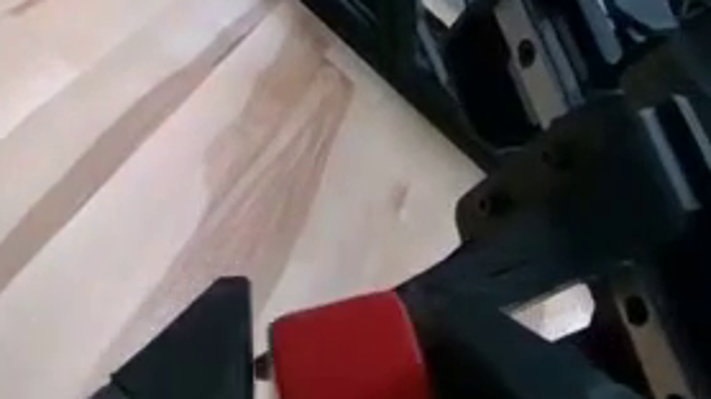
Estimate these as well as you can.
Of pixel (11, 374) and pixel (459, 37), the one with the larger depth is pixel (11, 374).
Pixel (129, 159) lies at roughly 36.7 centimeters from the camera.
Along the camera's viewing axis, pixel (561, 172) is 16.5 centimeters out.
Relative to the camera, pixel (650, 308) sits at a depth of 17.0 centimeters.
From the camera's viewpoint, the closer of pixel (338, 106) and pixel (90, 139) is pixel (90, 139).
